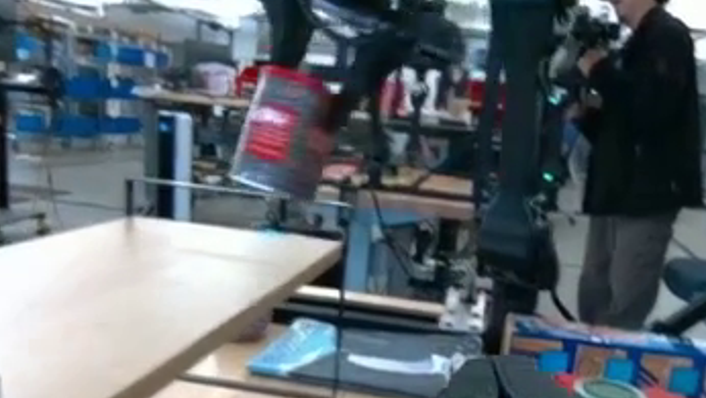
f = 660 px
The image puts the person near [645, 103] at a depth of 1.9 metres.
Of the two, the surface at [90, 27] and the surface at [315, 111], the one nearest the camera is the surface at [315, 111].
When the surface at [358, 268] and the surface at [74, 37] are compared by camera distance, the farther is the surface at [74, 37].
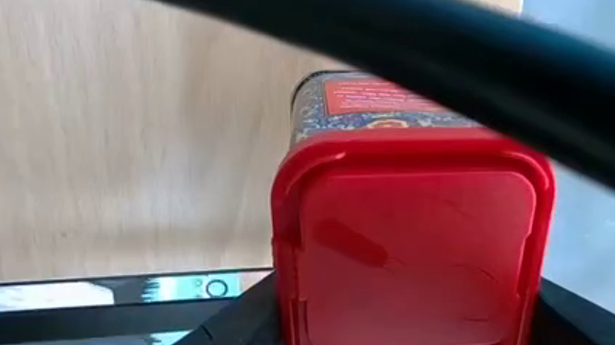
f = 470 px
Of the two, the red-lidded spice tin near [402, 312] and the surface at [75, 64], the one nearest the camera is the red-lidded spice tin near [402, 312].
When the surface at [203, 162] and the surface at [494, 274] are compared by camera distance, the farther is the surface at [203, 162].
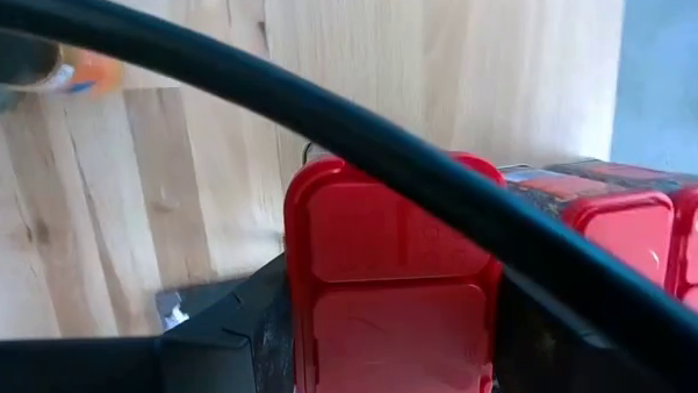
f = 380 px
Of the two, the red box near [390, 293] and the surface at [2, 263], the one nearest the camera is the red box near [390, 293].
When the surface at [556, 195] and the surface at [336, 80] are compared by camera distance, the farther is the surface at [336, 80].
